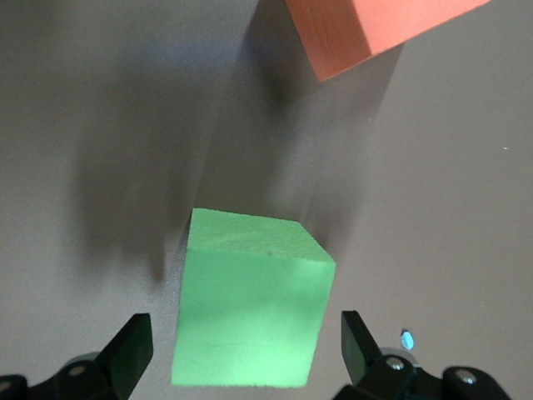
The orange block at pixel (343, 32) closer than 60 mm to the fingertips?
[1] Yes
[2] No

[2]

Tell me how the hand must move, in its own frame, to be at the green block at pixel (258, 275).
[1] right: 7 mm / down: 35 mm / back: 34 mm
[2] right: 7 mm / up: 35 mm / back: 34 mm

[2]

